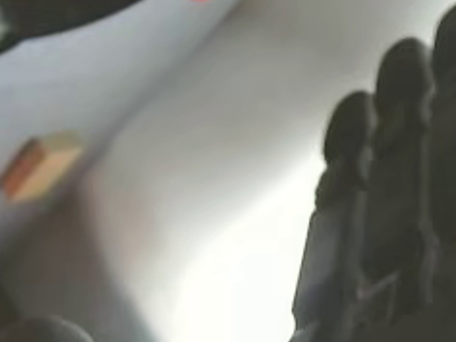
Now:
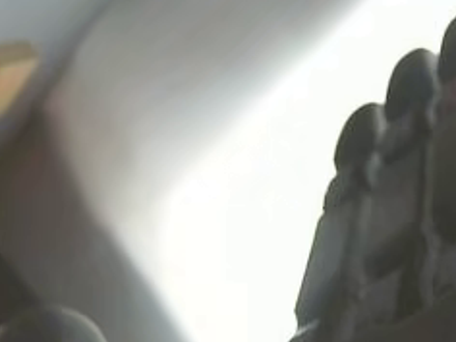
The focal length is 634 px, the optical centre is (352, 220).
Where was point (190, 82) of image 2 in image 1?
[217, 169]
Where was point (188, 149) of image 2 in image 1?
[211, 230]
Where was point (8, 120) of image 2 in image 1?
[46, 198]
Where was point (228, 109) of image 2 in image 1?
[251, 194]
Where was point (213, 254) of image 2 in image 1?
[228, 328]
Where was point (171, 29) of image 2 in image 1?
[203, 123]
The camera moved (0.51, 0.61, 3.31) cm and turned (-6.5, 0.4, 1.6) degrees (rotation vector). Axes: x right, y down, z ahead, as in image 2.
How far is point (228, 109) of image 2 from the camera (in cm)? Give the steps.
Match in image 1: (251, 194)
Lens distortion: small
Without the rotation = (251, 194) rotated by (6.5, -0.4, -1.6) degrees = (244, 124)
Parallax in x = 244 − 228 = 16 px
Pixels from centre = 244 − 352 = -108 px
Depth = (focal length × move right − pixels from centre × move ahead) ÷ parallax = (634 × 0.51 − (-108) × 3.31) ÷ 16 = (323.34 − (-357.48)) ÷ 16 = 680.82 ÷ 16 = 42.6 cm
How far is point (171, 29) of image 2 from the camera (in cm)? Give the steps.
Match in image 1: (203, 123)
Lens distortion: small
Without the rotation = (203, 123) rotated by (6.5, -0.4, -1.6) degrees = (191, 52)
Parallax in y = 52 − 29 = 23 px
Pixels from centre = 52 − 220 = -168 px
Depth = (focal length × move down − pixels from centre × move ahead) ÷ parallax = (634 × 0.61 − (-168) × 3.31) ÷ 23 = (386.74 − (-556.08)) ÷ 23 = 942.82 ÷ 23 = 41.0 cm
